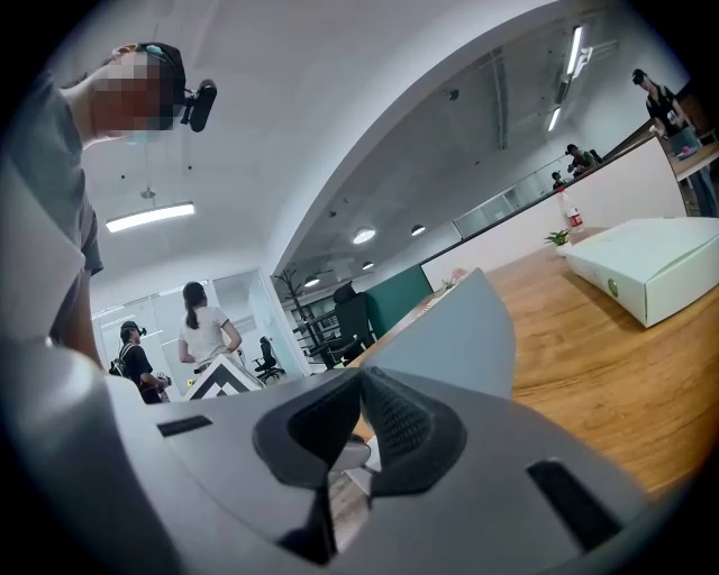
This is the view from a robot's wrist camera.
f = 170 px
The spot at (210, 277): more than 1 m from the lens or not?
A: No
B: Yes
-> B
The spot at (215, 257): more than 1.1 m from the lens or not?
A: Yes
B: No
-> A
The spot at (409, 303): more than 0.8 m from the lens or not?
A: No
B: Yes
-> B
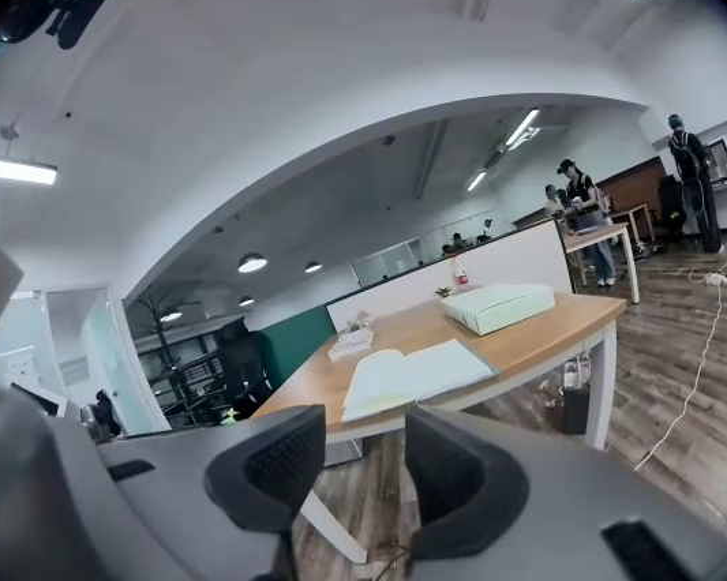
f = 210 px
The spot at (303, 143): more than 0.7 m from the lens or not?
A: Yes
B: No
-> A
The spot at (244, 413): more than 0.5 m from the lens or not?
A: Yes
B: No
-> A
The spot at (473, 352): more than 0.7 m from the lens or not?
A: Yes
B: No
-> B
